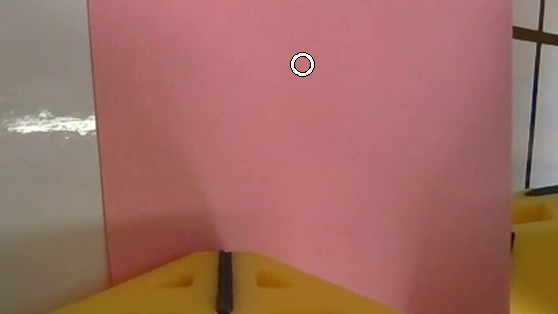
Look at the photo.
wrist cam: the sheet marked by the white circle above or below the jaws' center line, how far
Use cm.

Up 2.9 cm

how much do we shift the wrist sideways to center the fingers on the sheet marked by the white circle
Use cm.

Right 1.5 cm

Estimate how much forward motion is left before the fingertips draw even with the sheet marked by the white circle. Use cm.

2.6 cm

